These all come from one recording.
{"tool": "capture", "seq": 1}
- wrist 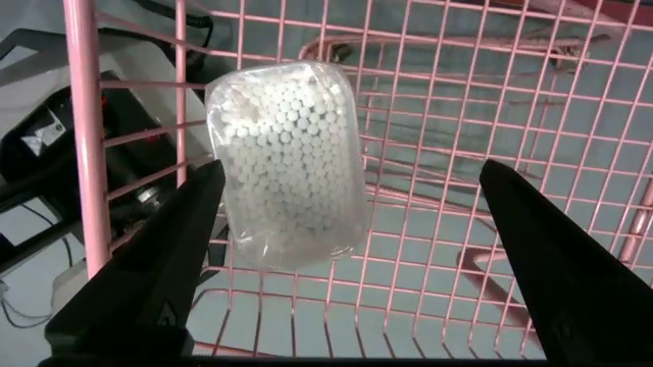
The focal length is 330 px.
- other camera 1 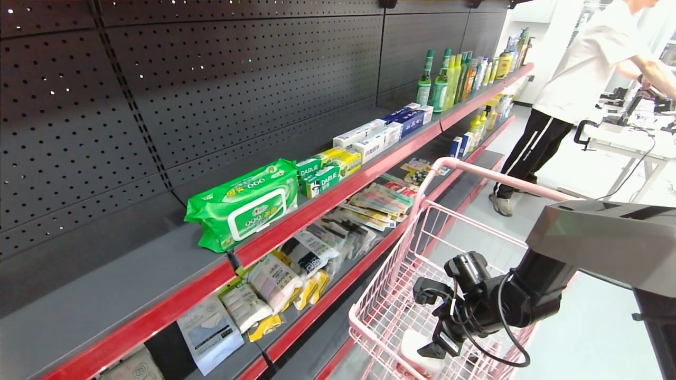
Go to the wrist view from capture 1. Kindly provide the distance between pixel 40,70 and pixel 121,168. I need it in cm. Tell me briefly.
Somewhere around 22 centimeters.
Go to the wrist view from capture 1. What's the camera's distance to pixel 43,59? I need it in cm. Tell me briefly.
Estimated at 61 centimeters.
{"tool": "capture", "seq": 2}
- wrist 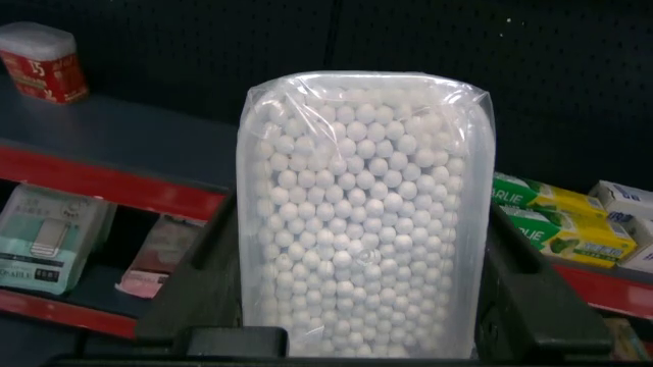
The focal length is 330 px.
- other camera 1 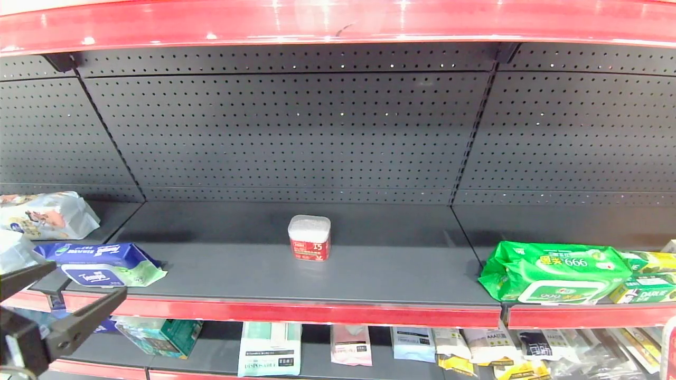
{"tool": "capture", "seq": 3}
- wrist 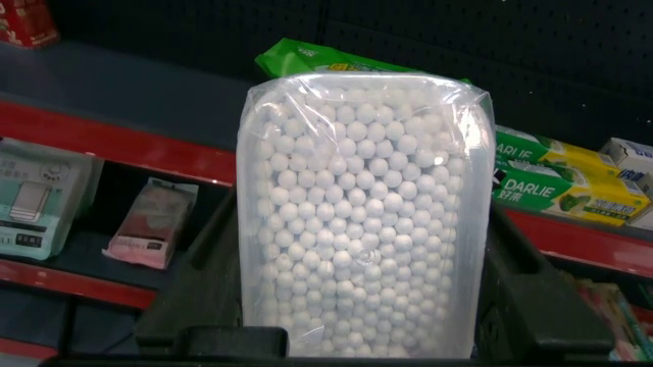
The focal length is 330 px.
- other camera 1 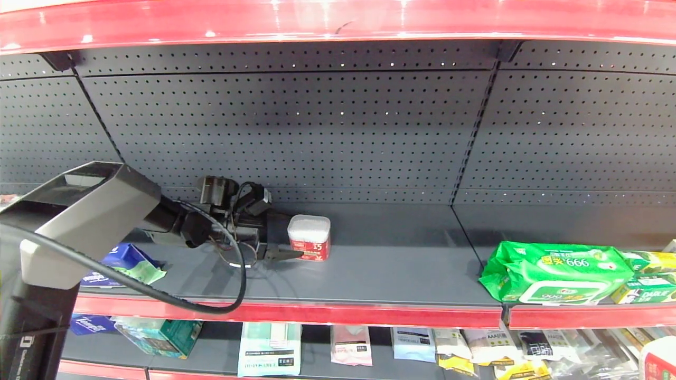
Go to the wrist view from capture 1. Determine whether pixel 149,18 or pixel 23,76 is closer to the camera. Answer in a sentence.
Pixel 23,76 is nearer.
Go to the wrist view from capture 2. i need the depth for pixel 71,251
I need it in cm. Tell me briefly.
About 69 centimeters from the camera.
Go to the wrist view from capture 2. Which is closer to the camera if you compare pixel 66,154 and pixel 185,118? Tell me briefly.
pixel 66,154
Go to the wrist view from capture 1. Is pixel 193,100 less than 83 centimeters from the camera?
Yes.
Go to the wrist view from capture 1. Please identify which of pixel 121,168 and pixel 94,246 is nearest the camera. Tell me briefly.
Should be pixel 94,246.
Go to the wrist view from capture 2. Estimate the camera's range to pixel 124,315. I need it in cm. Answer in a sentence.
The camera is 68 centimeters from pixel 124,315.
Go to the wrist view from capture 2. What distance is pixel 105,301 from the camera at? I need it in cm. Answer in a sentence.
Its depth is about 69 centimeters.
